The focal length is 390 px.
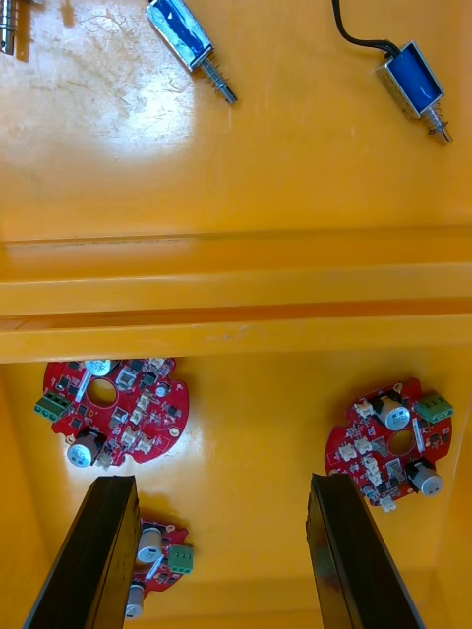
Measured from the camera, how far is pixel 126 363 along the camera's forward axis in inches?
8.95

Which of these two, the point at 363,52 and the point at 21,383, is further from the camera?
the point at 21,383

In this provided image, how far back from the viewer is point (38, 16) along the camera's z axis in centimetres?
17.7

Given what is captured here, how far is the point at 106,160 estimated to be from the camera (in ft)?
0.653

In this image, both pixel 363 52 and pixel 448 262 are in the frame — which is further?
pixel 363 52

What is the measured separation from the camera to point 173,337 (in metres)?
0.162

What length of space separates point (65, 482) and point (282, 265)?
22.2cm

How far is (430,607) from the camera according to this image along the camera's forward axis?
1.021ft

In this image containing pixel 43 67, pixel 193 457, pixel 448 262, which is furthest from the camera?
pixel 193 457

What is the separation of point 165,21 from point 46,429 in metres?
0.242

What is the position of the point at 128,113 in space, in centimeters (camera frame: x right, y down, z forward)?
(-4.9, -9.6, 19.2)

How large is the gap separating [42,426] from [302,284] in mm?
199

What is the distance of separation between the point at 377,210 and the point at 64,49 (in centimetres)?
17.7

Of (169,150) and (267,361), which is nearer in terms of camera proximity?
(169,150)

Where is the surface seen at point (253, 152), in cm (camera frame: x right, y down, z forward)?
(1.4, -7.9, 20.0)

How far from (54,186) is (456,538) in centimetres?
35.2

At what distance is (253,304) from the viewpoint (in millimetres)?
159

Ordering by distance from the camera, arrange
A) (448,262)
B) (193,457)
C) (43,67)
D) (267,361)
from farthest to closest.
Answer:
(193,457)
(267,361)
(43,67)
(448,262)

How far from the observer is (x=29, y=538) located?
27.0 cm

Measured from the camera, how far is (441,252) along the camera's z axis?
0.173 metres

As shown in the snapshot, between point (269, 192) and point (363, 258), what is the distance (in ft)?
0.222

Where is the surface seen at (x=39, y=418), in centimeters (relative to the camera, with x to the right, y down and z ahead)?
(-12.1, 7.4, 24.9)

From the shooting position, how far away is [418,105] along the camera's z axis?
0.184 metres
